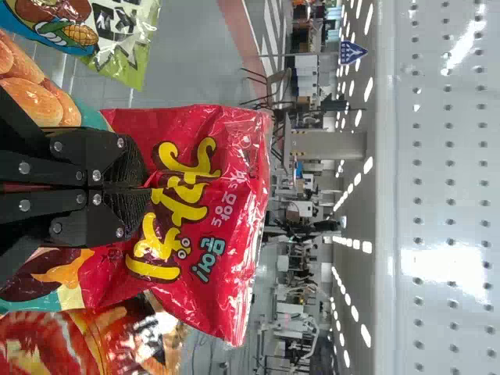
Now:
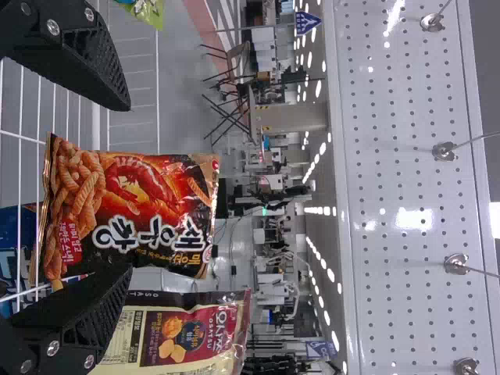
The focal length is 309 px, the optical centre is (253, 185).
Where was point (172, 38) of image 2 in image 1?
[213, 61]
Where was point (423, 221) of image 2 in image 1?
out of view
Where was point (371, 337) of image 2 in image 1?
out of view
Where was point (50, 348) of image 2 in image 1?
out of view
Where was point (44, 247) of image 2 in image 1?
out of view
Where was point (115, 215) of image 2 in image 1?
out of view
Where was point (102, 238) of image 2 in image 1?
out of view
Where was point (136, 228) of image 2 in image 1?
out of view
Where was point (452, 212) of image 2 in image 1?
out of view
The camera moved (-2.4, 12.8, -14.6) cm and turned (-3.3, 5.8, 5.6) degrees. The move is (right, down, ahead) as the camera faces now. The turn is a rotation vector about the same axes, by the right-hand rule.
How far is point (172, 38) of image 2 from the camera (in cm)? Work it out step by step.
Same point in image 1: (213, 61)
Lens distortion: small
Without the rotation = (213, 61) rotated by (3.3, -5.8, -5.6) degrees = (166, 43)
Disparity in x = 166 - 172 = -6 px, too small to triangulate
Depth ~ 332.4 cm
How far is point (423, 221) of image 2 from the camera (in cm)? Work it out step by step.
Same point in image 1: out of view, so can't triangulate
Depth ~ 39.6 cm
